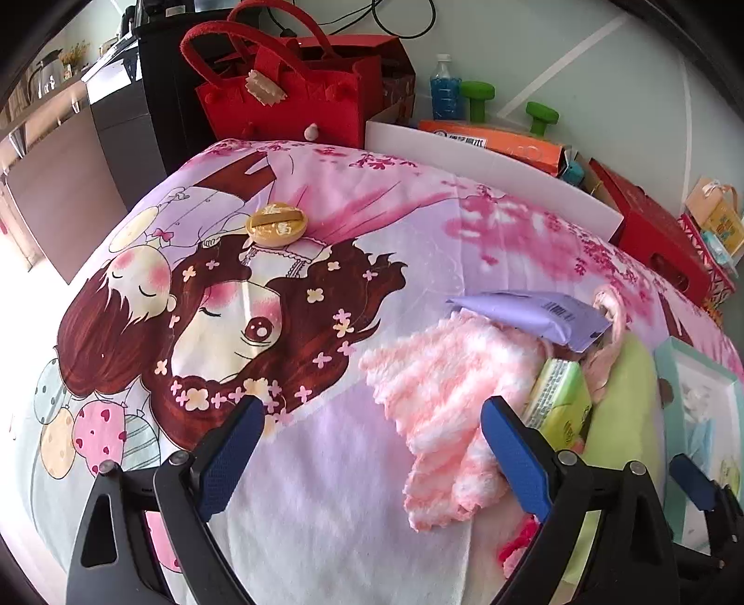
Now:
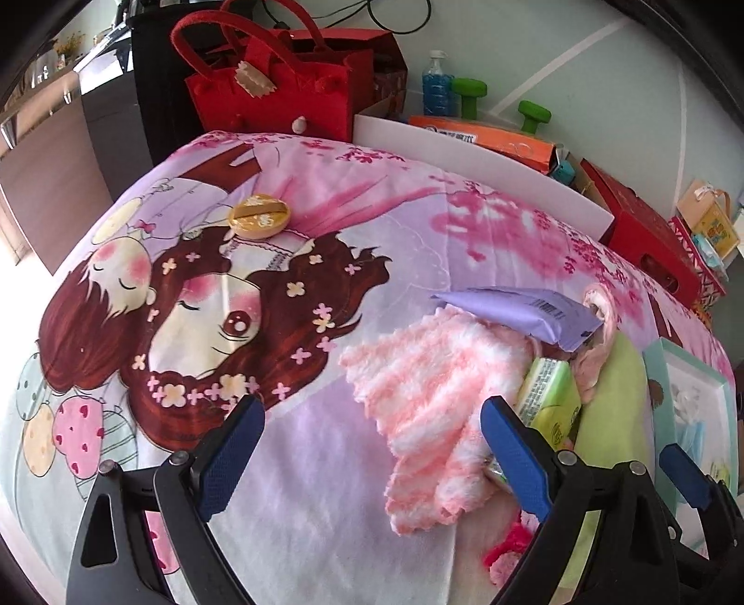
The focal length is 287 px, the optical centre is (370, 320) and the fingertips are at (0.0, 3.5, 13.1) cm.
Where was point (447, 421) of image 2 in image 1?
[463, 420]
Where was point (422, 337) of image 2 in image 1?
[438, 340]
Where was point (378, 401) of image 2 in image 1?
[397, 402]
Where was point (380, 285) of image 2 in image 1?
[397, 290]
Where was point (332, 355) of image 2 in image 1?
[352, 358]
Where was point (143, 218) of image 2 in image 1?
[161, 226]
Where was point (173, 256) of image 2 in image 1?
[192, 264]
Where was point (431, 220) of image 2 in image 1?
[444, 226]
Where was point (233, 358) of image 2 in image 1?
[255, 362]
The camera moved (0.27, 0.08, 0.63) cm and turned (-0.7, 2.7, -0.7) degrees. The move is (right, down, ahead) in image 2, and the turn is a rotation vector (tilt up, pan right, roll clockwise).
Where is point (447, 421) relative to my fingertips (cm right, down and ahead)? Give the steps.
Match in image 1: (463, 420)
Lens distortion: small
Without the rotation = (463, 420) rotated by (0.7, -2.7, 0.7) degrees = (447, 416)
Disparity in y = 416 − 421 = -5 px, too small to triangulate
Depth ≈ 11.9 cm
Right of the camera ≈ 3.4 cm
Down from the camera ≈ 4.5 cm
From the fingertips = (right, down, depth) − fingertips = (3.4, 4.5, 11.9) − (0.0, 3.5, 13.1) = (3.4, 1.0, -1.2) cm
Would closing now pinch that exact spot? maybe
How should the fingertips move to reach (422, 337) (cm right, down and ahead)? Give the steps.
Match in image 1: (438, 340)
Lens distortion: small
Without the rotation = (438, 340) rotated by (0.7, -2.7, 0.7) degrees = (424, 337)
Disparity in x = 424 − 422 = 2 px, too small to triangulate
Depth ≈ 15.6 cm
Right of the camera = (x − centre x) × depth ÷ focal length = (422 − 370) × 15.6 ÷ 287 = 2.8 cm
Down from the camera = (y − centre y) × depth ÷ focal length = (337 − 320) × 15.6 ÷ 287 = 0.9 cm
From the fingertips = (right, down, depth) − fingertips = (2.8, 0.9, 15.6) − (0.0, 3.5, 13.1) = (2.8, -2.6, 2.5) cm
Would closing now pinch that exact spot? no
